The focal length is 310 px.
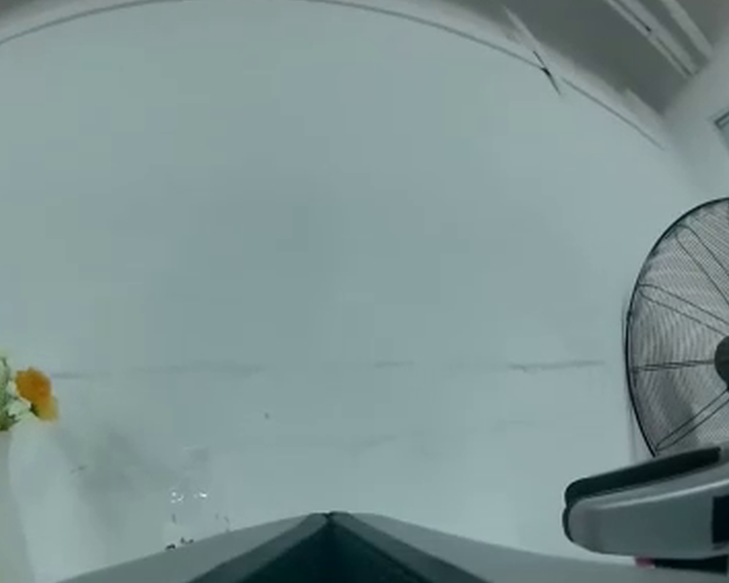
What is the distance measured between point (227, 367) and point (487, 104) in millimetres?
885

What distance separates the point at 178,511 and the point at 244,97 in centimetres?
68.8

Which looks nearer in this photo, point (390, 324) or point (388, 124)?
point (390, 324)

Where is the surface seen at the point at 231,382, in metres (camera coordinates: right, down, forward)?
(-0.174, 0.115, 0.370)

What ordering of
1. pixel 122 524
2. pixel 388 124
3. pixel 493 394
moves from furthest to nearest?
pixel 388 124 > pixel 493 394 > pixel 122 524

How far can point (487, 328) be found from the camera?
1.716 feet

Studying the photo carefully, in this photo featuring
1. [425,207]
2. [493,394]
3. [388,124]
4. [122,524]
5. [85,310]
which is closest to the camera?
[122,524]

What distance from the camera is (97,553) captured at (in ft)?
0.726

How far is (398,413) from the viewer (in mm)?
424

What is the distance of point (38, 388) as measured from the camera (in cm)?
19.6

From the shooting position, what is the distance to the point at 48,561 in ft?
0.607

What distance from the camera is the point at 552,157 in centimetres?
80.1

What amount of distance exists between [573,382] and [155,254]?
77.0 cm

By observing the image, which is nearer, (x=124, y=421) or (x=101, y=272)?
(x=124, y=421)

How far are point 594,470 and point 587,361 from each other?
0.224 m

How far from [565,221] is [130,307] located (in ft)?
2.922

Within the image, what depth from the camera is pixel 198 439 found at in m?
0.329

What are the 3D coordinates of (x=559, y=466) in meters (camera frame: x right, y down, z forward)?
(0.376, 0.300, 0.482)

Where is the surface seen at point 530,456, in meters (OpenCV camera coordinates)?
(0.299, 0.268, 0.469)

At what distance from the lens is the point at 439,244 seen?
0.552 metres

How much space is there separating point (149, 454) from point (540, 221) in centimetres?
84.3

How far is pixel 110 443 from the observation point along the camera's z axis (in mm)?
288

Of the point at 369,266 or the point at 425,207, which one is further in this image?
the point at 425,207
